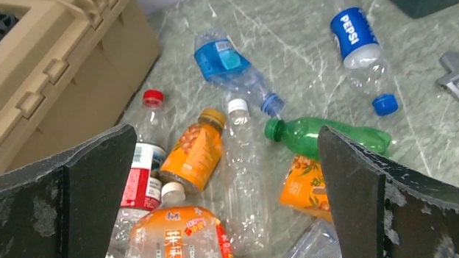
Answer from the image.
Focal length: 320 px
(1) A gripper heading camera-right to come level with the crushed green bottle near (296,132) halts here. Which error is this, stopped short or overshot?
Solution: stopped short
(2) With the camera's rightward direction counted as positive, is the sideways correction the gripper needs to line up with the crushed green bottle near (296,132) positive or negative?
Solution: positive
